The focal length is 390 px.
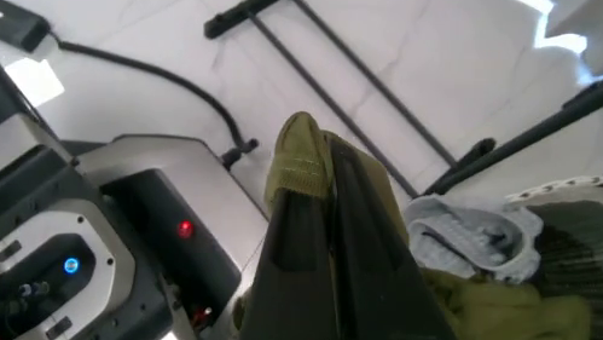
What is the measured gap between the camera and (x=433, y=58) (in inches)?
45.08

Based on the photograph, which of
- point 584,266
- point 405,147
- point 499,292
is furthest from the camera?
point 405,147

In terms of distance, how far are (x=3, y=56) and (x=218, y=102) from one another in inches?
22.31

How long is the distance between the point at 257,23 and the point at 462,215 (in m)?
0.820

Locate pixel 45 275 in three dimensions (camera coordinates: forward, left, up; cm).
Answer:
(44.7, 29.9, -12.3)

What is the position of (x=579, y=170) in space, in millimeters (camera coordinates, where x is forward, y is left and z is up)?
(1083, -754, 0)

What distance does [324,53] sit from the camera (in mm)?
1107

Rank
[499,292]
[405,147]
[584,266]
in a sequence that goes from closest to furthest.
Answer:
[499,292]
[584,266]
[405,147]

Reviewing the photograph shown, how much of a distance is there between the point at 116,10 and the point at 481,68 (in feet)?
3.443

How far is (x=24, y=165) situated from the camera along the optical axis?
0.449 metres

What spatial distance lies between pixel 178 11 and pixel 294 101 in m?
0.424

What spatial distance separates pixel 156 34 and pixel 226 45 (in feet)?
0.628

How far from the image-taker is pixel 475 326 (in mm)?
468

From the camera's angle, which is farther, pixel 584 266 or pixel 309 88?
pixel 309 88

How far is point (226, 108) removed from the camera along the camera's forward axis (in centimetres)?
102.0

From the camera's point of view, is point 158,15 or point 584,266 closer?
point 584,266

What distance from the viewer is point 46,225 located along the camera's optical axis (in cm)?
44.2

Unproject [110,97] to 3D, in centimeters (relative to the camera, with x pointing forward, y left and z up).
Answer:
(97.5, 48.4, 18.4)

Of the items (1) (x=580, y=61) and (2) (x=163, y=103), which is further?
(1) (x=580, y=61)

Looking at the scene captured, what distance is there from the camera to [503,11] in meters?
1.214

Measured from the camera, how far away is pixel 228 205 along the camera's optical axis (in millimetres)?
701

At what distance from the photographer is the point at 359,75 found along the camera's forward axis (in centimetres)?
109.6

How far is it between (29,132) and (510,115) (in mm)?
1131
